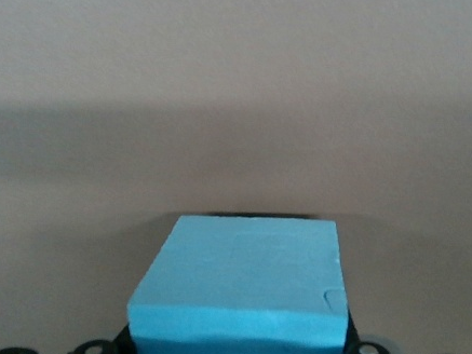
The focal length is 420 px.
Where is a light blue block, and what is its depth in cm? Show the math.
Location: (239, 308)
Endpoints: (129, 318), (347, 318)
Size in pixels = 347 - 129 = 218 px
Real size ≈ 6.2 cm
Distance = focal length · real size / size in pixels = 420 · 6.2 / 218 = 11.9 cm
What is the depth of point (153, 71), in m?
0.158
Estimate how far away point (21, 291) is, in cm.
19.0
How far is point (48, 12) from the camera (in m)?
0.152
